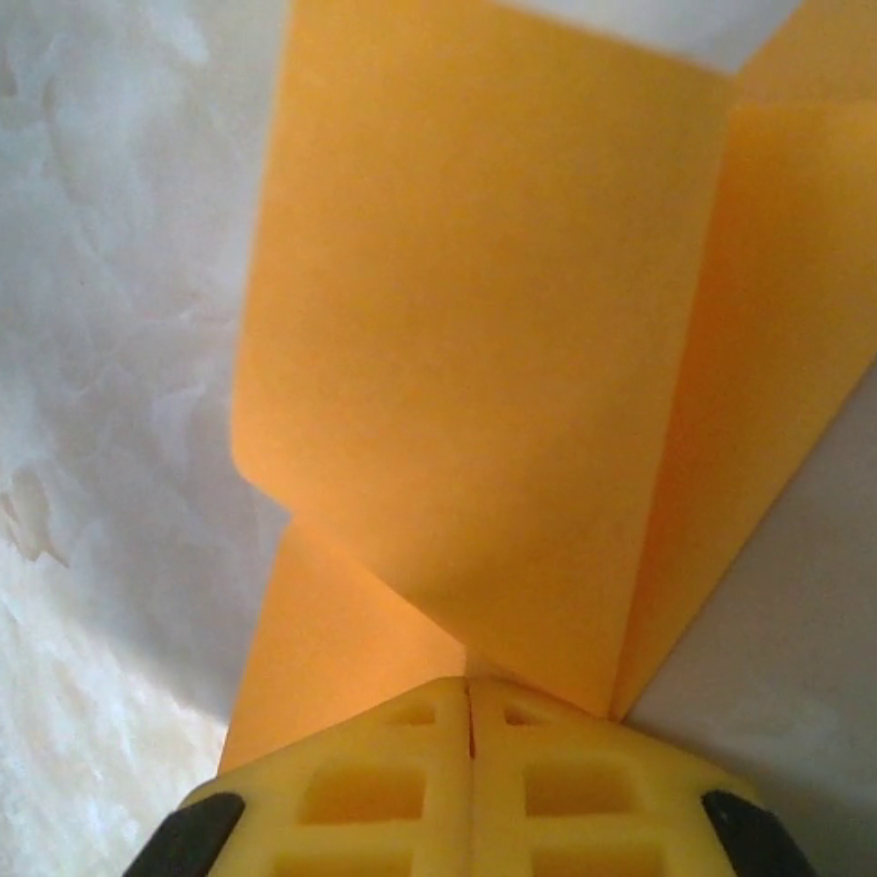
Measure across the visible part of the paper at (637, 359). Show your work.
True span ~ 6.2 cm
Opposite edges: (637, 48), (637, 689)
Apparent span = 689 - 48 = 641 px
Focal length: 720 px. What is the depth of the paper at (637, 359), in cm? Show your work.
Depth = focal length * true span / apparent span = 720 * 6.2 / 641 = 7.0 cm
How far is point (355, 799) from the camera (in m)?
0.07
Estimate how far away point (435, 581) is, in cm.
9.2
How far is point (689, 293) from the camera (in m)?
0.06
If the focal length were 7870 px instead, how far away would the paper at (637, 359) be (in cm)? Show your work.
Depth = focal length * true span / apparent span = 7870 * 6.2 / 641 = 76.1 cm
